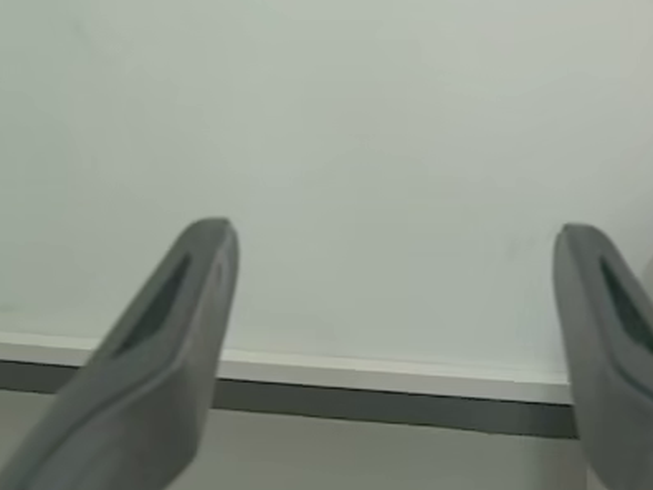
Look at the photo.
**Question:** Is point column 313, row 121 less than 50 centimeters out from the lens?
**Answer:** no

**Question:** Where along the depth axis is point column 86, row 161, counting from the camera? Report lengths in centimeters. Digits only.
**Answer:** 70.1

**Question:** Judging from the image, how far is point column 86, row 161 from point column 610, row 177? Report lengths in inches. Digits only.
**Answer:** 17.1

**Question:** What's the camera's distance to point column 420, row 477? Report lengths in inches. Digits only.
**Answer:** 28.7

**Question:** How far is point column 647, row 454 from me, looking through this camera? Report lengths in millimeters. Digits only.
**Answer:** 75

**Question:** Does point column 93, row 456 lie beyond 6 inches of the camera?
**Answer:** no

